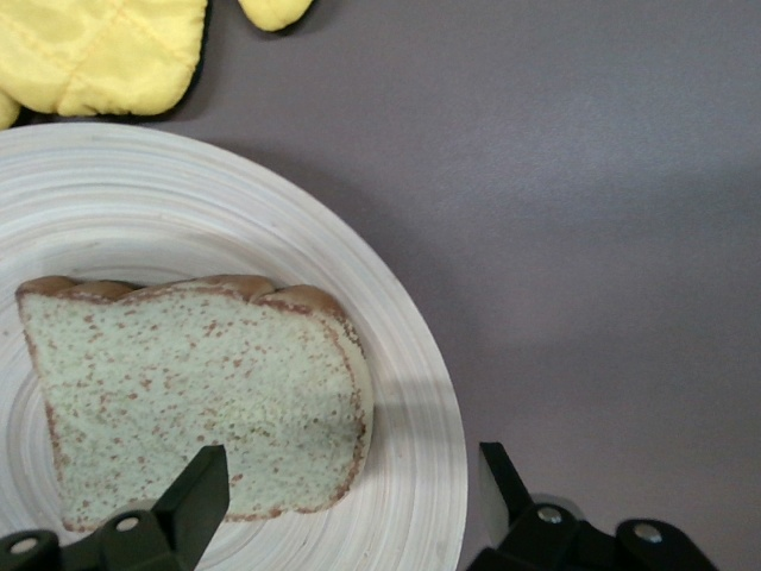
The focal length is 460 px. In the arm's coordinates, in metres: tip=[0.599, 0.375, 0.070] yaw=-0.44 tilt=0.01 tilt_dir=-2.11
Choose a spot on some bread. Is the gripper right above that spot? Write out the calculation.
Bread: at (192, 381)
Spot straight below the gripper: (357, 420)
Gap right in the image ≈ -0.070 m
Gap up in the image ≈ 0.017 m
Image right, in the arm's axes = (cos(yaw), sin(yaw)) = (cos(-0.44), sin(-0.44)) = (0.905, -0.426)
Image up, in the arm's axes = (-sin(yaw), cos(yaw)) = (0.426, 0.905)
Move = gap right × image right + gap up × image up = -0.070 × (0.905, -0.426) + 0.017 × (0.426, 0.905) = (-0.056, 0.045) m
New position = tip + move = (0.599, 0.375) + (-0.056, 0.045) = (0.543, 0.420) m
Length of the move = √((-0.056)² + 0.045²) = 0.072 m
Lined up (within 0.02 m)? 0.072 ≥ 0.02, so no
